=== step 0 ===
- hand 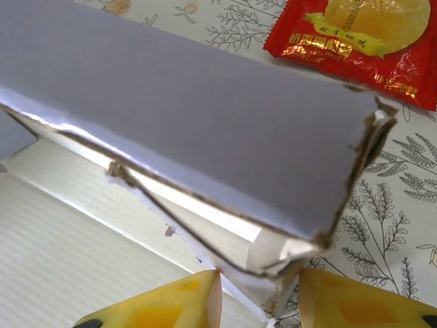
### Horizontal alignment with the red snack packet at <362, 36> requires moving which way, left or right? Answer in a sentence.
Measured against the claw, the red snack packet at <362, 36> lies right.

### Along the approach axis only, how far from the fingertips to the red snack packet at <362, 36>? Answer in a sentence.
The fingertips would draw level with the red snack packet at <362, 36> after a forward move of 13.0 centimeters.

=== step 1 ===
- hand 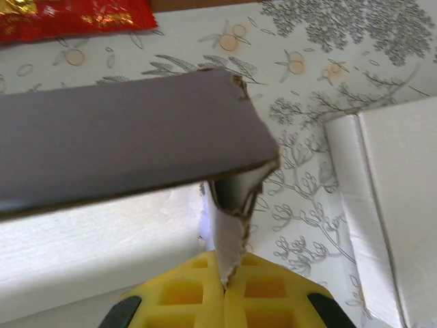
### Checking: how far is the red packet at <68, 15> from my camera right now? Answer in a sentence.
The depth of the red packet at <68, 15> is 13.4 centimeters.

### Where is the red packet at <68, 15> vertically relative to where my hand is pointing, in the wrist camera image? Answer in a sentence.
From the hand camera's perspective, the red packet at <68, 15> is offset from the gripper centerline by 8.3 centimeters up.

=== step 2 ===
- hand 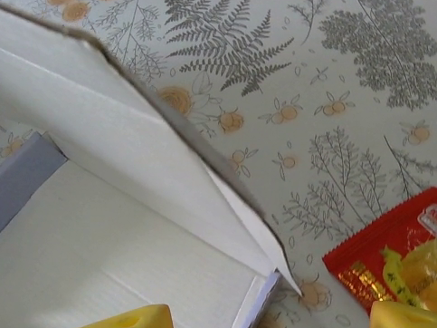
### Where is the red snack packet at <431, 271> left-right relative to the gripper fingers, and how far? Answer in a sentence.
The arm's lateral step to align the jaws with the red snack packet at <431, 271> is 9.0 centimeters right.

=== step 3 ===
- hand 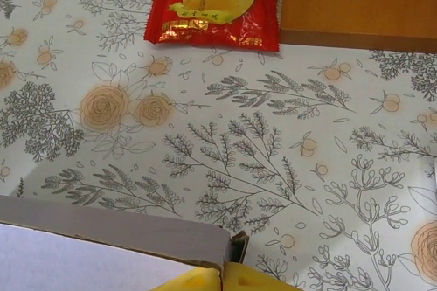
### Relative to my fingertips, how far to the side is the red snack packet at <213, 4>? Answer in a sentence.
In the left-right direction, the red snack packet at <213, 4> is displaced from the claw by 0.2 centimeters left.

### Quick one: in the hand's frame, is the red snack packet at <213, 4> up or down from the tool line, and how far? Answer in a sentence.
On the wrist cam picture, the red snack packet at <213, 4> is away from where the fingers aim, vertically, by 6.4 centimeters up.

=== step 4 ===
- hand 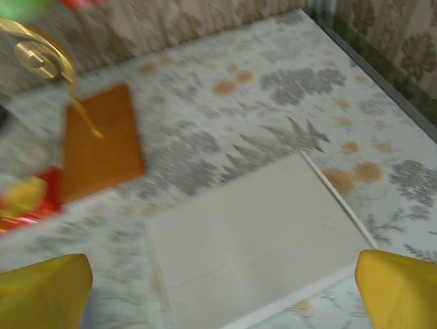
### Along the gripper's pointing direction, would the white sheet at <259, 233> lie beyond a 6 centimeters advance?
Yes.

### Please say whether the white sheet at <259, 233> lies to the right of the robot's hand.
Yes.

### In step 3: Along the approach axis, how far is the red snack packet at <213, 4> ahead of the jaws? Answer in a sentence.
The axial distance from the jaws to the red snack packet at <213, 4> is 22.7 centimeters.

